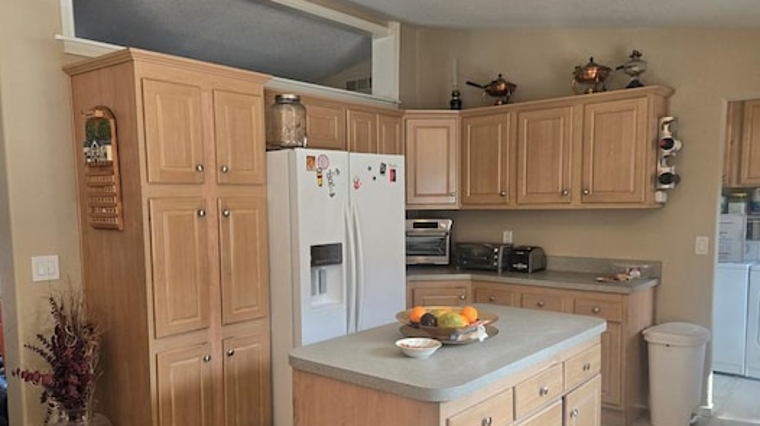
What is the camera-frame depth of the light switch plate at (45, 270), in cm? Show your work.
Edge pixels: (31, 267), (59, 267)
Actual span across the line of sight ≈ 14.1 cm
Span in the image = 59 − 31 = 28 px
Focal length ≈ 610 px
Distance = focal length × actual span ÷ span in the image = 610 × 14.1 ÷ 28 = 307.2 cm
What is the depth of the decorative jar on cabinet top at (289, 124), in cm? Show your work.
Edge pixels: (286, 93), (286, 148)
Actual span across the line of sight ≈ 31.7 cm
Span in the image = 148 − 93 = 55 px
Distance = focal length × actual span ÷ span in the image = 610 × 31.7 ÷ 55 = 351.6 cm
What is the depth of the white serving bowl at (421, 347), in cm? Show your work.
Edge pixels: (395, 345), (442, 345)
Actual span across the line of sight ≈ 16.3 cm
Span in the image = 442 − 395 = 47 px
Distance = focal length × actual span ÷ span in the image = 610 × 16.3 ÷ 47 = 211.6 cm
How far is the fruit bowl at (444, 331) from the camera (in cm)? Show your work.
Edge pixels: (396, 320), (496, 320)
Actual span across the line of sight ≈ 38.0 cm
Span in the image = 496 − 396 = 100 px
Distance = focal length × actual span ÷ span in the image = 610 × 38.0 ÷ 100 = 231.8 cm
